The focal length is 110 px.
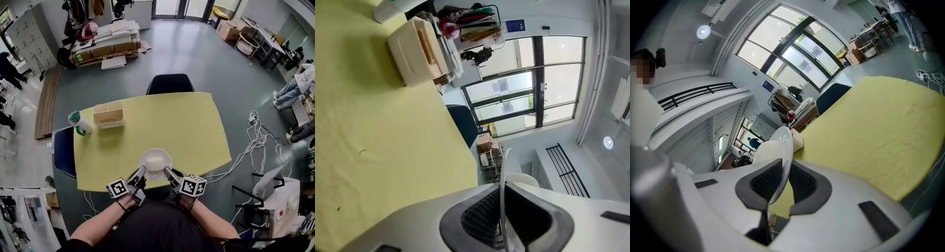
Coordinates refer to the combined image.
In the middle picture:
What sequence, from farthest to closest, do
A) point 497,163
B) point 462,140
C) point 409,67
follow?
point 497,163 → point 462,140 → point 409,67

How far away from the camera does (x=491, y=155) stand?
359.4 centimetres

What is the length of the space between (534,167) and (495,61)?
18.249 feet

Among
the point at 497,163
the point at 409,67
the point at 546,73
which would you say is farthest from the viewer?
the point at 497,163

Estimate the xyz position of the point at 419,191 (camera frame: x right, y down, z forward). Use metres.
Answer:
(-0.179, 0.204, 0.316)

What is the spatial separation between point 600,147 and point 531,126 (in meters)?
3.656

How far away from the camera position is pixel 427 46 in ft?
1.043

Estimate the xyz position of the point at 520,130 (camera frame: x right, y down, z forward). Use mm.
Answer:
(2058, 198, 4366)

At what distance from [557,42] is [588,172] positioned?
5281 millimetres

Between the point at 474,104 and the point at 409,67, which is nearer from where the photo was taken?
the point at 409,67

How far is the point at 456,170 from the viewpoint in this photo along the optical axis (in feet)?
1.905

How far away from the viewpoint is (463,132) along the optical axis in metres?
0.853

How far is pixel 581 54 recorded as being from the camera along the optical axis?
2.163 m

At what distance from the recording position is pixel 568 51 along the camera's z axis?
7.406 feet

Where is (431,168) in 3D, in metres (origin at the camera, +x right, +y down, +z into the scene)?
(-0.163, 0.159, 0.411)

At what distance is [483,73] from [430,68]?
319.9 cm

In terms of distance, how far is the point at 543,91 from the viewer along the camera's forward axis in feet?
10.496

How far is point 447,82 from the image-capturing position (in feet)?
6.351

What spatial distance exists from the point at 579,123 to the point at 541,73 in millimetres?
3285

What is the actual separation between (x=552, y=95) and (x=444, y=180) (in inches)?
172.65

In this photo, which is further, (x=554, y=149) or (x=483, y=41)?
(x=554, y=149)

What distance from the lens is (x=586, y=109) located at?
9.541 feet
